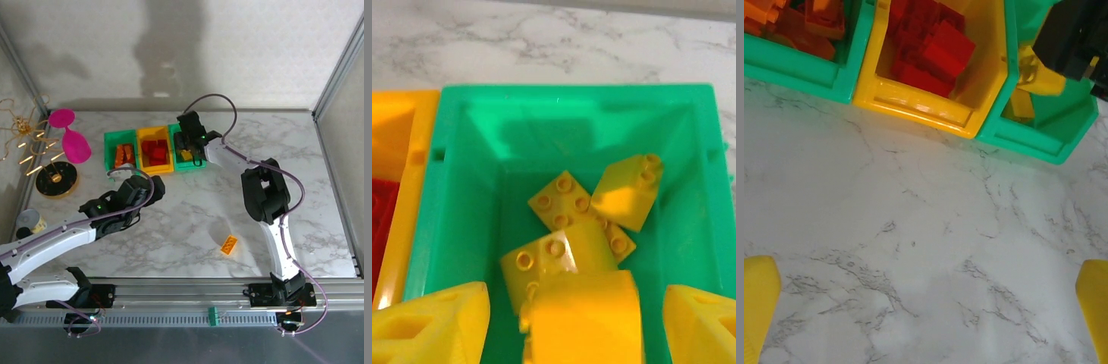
Q: Looking at this photo, is the spot at pixel 400,20 farther from the camera than the spot at pixel 727,236?
A: yes
Q: The spot at pixel 471,189 is how far from the camera in inches? Roughly is fine.
A: 6 inches
Q: Any idea how far the spot at pixel 430,37 is from the spot at pixel 446,138 in inches? Roughly is fine.
A: 7 inches
Q: 7.8 inches — is the spot at pixel 430,37 closer than that to the camera?
A: no
Q: For this image, determine the depth of the spot at pixel 446,138. (Unit: inches) Roughly is fine.
A: 5 inches
Q: From where this photo was taken, how far away is the spot at pixel 713,309 in inches? Roughly is fine.
A: 3 inches
Q: Could you estimate how far the spot at pixel 732,181 is from the camera in inches? Roughly is fine.
A: 7 inches
